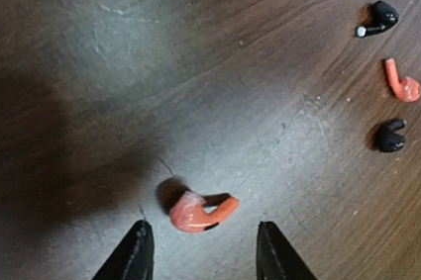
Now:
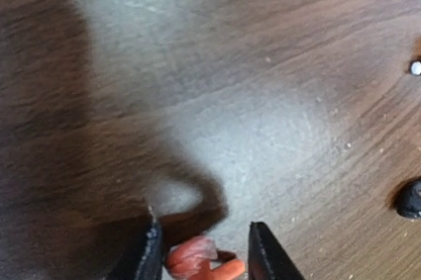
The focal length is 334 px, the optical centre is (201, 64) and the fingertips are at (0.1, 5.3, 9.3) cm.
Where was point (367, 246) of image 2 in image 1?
[361, 183]
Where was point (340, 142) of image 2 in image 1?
[310, 96]
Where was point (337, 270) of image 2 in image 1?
[340, 207]
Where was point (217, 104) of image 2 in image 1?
[212, 78]
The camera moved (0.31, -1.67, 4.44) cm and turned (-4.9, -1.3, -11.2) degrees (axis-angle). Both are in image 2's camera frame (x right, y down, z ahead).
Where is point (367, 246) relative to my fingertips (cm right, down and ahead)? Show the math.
Same point in image 1: (361, 183)
Lens distortion: too large to triangulate
Depth by eye: about 13.5 cm
Right of the camera: about 8.2 cm
Down from the camera: about 9.1 cm
From the fingertips = (right, down, depth) - fingertips = (8.2, 9.1, 13.5) - (0.1, 5.3, 9.3) = (8.1, 3.8, 4.2) cm
If I closed now, would that point be between the fingertips? no
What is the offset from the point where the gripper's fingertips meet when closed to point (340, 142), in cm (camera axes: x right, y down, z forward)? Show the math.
Same point in image 1: (310, 96)
Lens distortion: noticeable, but triangulation still works here
Corrected for the turn = (310, 96) rotated by (4.9, 1.3, 11.2) degrees = (312, 89)
Parallax in y = 89 - 142 = -53 px
Pixels from centre = 89 - 64 = 25 px
Depth = (focal length * move down - pixels from centre * move ahead) / parallax = (334 * (-1.67) - 25 * 4.44) / (-53) = (-557.78 - 111) / (-53) = -668.78 / (-53) = 12.6 cm
Right of the camera: about 5.7 cm
Down from the camera: about 3.2 cm
From the fingertips = (right, down, depth) - fingertips = (5.7, 3.2, 12.6) - (0.1, 5.3, 9.3) = (5.6, -2.1, 3.3) cm
If I closed now, would that point be between the fingertips? no
